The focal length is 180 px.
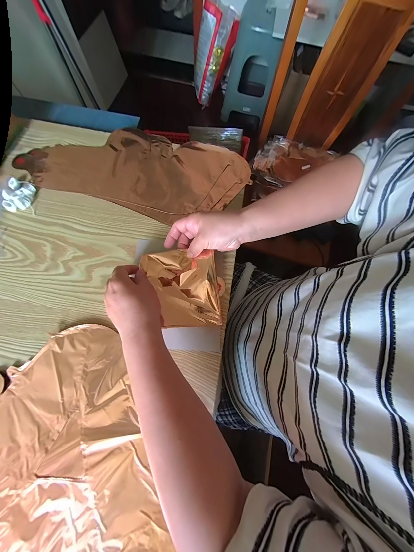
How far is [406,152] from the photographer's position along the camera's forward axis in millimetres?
199

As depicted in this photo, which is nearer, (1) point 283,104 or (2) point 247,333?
(2) point 247,333

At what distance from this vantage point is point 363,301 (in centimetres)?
18.2

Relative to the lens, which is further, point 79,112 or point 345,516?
point 79,112

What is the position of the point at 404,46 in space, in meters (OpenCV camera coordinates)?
(1.220, -1.414, 1.139)

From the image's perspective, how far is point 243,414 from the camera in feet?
1.364

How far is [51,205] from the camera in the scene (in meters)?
0.373

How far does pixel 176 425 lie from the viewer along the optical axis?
0.585 ft

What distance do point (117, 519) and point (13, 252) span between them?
0.449 metres

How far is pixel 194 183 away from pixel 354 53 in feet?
2.359

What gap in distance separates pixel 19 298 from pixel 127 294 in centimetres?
24.1

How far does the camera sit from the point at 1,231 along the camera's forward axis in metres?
0.354

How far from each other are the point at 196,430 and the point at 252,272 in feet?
1.427

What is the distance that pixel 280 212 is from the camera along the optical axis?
0.858 feet

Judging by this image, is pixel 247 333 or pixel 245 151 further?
pixel 245 151

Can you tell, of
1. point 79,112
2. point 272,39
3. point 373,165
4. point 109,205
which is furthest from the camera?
point 272,39

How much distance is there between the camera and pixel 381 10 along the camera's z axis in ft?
1.601

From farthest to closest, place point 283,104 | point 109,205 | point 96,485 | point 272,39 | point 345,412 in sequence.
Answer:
point 283,104, point 272,39, point 109,205, point 96,485, point 345,412

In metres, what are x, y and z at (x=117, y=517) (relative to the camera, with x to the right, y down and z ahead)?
(-0.118, 0.319, 0.244)

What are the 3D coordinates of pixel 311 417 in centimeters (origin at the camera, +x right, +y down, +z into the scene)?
(10.4, 14.1, 18.4)

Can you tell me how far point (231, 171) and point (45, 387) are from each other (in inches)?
20.39

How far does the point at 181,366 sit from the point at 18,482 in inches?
10.07

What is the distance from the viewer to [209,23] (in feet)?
4.172
